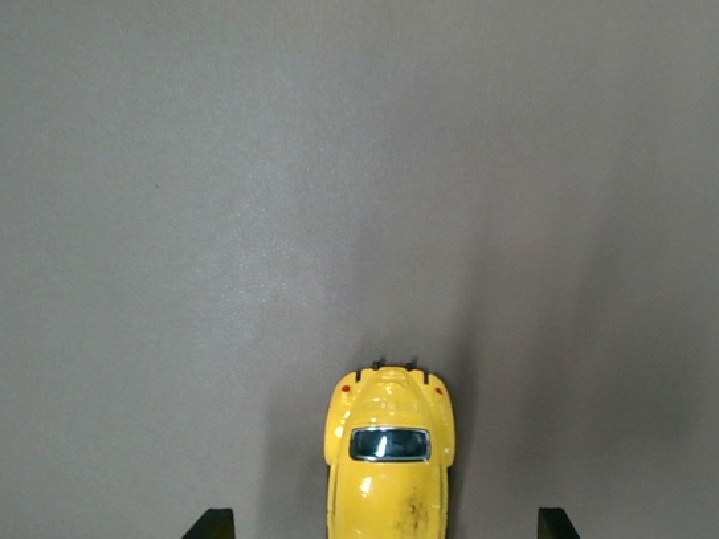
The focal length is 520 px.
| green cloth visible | false |
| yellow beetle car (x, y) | [385, 523] |
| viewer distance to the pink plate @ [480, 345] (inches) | not visible |
